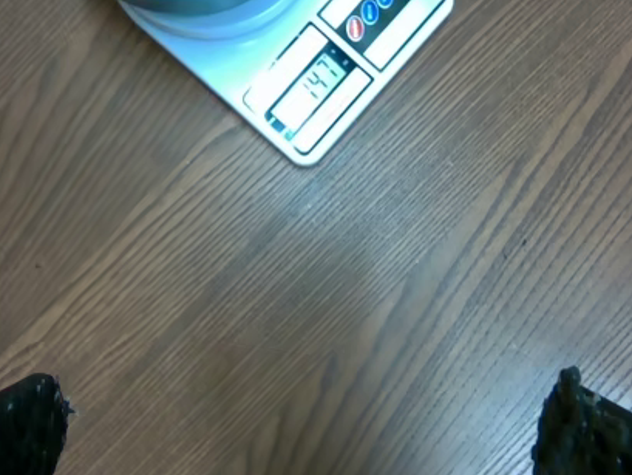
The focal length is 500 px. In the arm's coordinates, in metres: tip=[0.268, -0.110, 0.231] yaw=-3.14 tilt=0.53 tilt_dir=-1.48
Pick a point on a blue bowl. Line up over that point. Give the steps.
Blue bowl: at (186, 0)
Going straight down, the gripper lands at: (325, 302)
Gap right in the picture: about -0.073 m
Gap up in the picture: about 0.162 m
Picture right, in the arm's axes = (cos(yaw), sin(yaw)) = (cos(-3.14), sin(-3.14)) = (-1.000, -0.002)
Picture up, in the arm's axes = (-sin(yaw), cos(yaw)) = (0.002, -1.000)
Move = gap right * picture right + gap up * picture up = -0.073 * (-1.000, -0.002) + 0.162 * (0.002, -1.000) = (0.073, -0.162) m
Goal = tip + move = (0.268, -0.110) + (0.073, -0.162) = (0.341, -0.272) m
Distance to move = sqrt(0.073^2 + (-0.162)^2) = 0.178 m
Already lined up (within 0.02 m)? 0.178 >= 0.02, so no
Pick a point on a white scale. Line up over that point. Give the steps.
White scale: at (299, 54)
Going straight down, the gripper lands at: (325, 302)
Gap right in the picture: about -0.018 m
Gap up in the picture: about 0.159 m
Picture right, in the arm's axes = (cos(yaw), sin(yaw)) = (cos(-3.14), sin(-3.14)) = (-1.000, -0.002)
Picture up, in the arm's axes = (-sin(yaw), cos(yaw)) = (0.002, -1.000)
Move = gap right * picture right + gap up * picture up = -0.018 * (-1.000, -0.002) + 0.159 * (0.002, -1.000) = (0.018, -0.159) m
Goal = tip + move = (0.268, -0.110) + (0.018, -0.159) = (0.286, -0.269) m
Distance to move = sqrt(0.018^2 + (-0.159)^2) = 0.160 m
Already lined up (within 0.02 m)? 0.160 >= 0.02, so no
